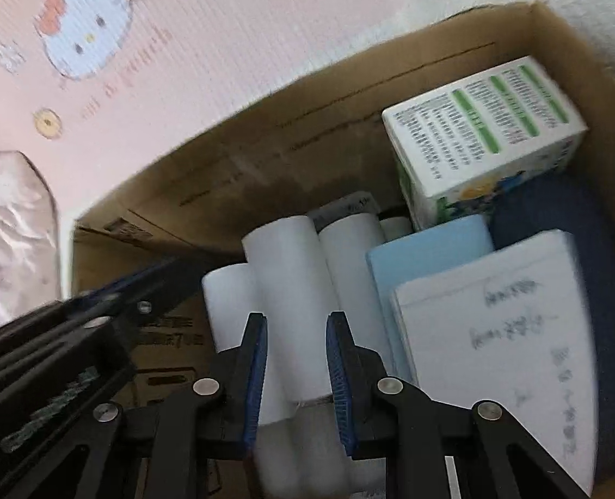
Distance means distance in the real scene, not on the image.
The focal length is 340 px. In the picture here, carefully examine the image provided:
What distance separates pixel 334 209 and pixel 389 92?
97 millimetres

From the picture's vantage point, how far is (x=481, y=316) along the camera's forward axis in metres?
0.118

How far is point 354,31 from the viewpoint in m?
0.308

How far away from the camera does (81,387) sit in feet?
0.232

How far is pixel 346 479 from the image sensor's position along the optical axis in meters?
0.207

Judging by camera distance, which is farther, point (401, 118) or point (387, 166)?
point (387, 166)

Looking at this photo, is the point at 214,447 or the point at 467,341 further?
the point at 467,341

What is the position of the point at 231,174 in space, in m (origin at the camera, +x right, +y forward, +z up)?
(-0.042, 0.177, 0.041)

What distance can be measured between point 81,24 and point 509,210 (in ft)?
1.682

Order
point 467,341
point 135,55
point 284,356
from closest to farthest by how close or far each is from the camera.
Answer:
point 467,341, point 284,356, point 135,55

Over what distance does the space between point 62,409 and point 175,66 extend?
42.6 cm

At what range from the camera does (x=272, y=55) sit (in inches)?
13.57

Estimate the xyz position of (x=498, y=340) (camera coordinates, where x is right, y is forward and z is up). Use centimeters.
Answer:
(7.5, 11.3, -3.6)

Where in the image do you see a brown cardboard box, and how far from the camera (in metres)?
[400, 63], 0.132 metres

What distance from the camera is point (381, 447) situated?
0.232 feet

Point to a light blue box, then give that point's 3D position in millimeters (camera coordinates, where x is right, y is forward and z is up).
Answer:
[427, 254], at (54, 144, -2)

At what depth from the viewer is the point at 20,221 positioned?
1.500 feet

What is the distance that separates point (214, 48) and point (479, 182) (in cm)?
35.8

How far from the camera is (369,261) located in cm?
15.7

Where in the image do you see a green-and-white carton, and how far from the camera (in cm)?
(481, 134), 12.4 cm
